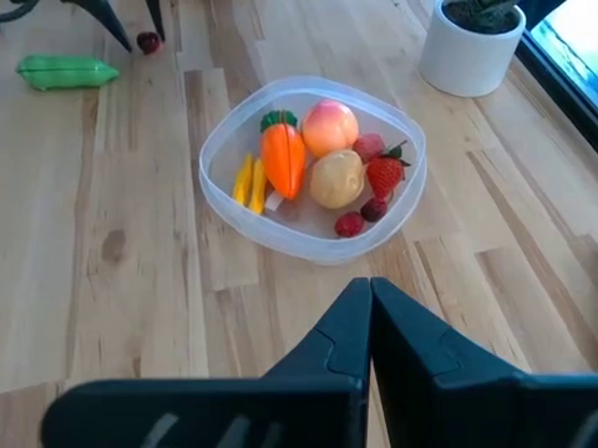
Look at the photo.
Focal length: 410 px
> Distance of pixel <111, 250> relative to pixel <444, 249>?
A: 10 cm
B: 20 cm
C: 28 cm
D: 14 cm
C
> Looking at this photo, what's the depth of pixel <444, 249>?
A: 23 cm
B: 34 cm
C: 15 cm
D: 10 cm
B
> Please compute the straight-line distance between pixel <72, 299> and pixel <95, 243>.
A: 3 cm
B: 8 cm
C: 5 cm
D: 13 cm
C
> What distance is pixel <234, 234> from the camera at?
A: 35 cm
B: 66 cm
A
